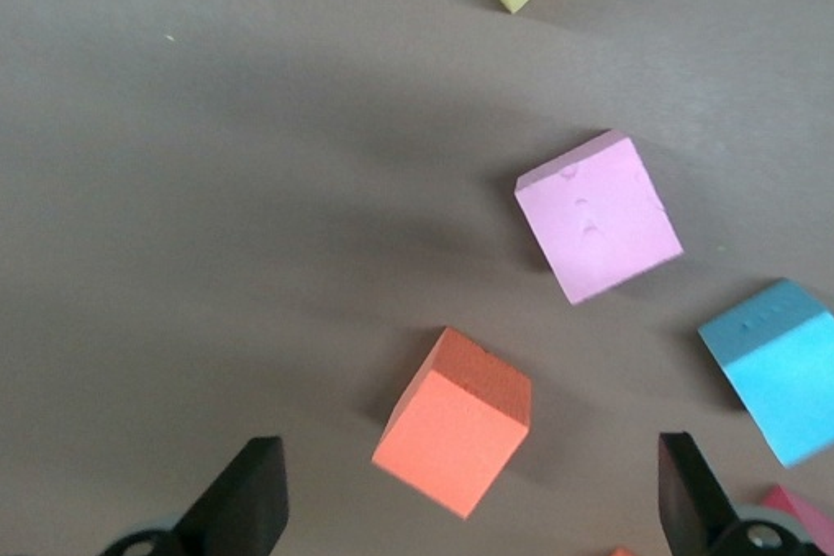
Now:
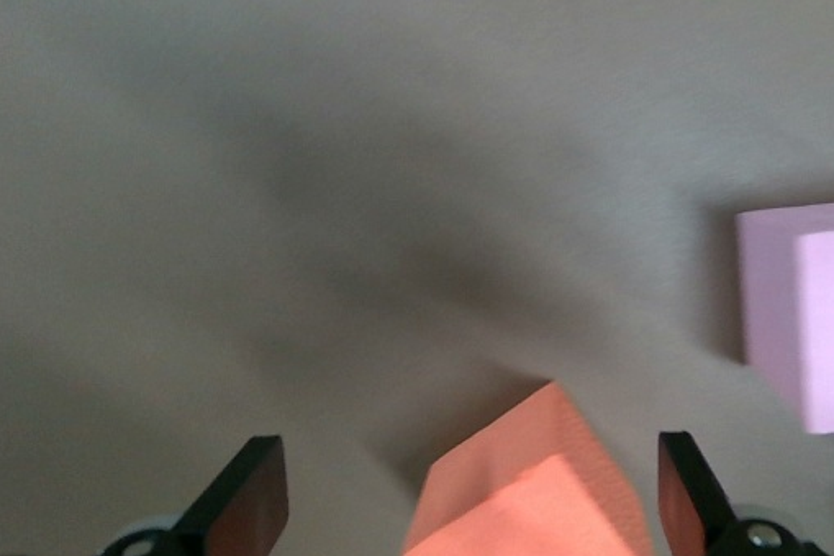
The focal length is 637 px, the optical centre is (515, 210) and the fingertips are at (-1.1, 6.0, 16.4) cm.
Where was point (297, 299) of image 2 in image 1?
[274, 331]
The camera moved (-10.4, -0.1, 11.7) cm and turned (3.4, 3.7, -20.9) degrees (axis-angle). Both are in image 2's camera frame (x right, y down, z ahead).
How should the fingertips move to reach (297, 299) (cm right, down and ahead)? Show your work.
Same point in image 1: (274, 331)
Lens distortion: small
With the camera's turn undone = (274, 331) rotated by (-3.4, -3.7, 20.9) degrees = (188, 268)
Disparity in x = 188 − 297 = -109 px
Pixels from centre = 188 − 515 = -327 px
Depth = (focal length × move right − pixels from centre × move ahead) / disparity = (637 × (-10.4) − (-327) × 11.7) / (-109) = (-6624.8 − (-3825.9)) / (-109) = -2798.9 / (-109) = 25.7 cm
Right of the camera = (x − centre x) × depth / focal length = (297 − 515) × 25.7 / 637 = -8.8 cm
Down from the camera = (y − centre y) × depth / focal length = (299 − 210) × 25.7 / 637 = 3.6 cm
From the fingertips = (right, down, depth) − fingertips = (-8.8, 3.6, 25.7) − (-1.1, 6.0, 16.4) = (-7.7, -2.4, 9.3) cm
Between the fingers? no
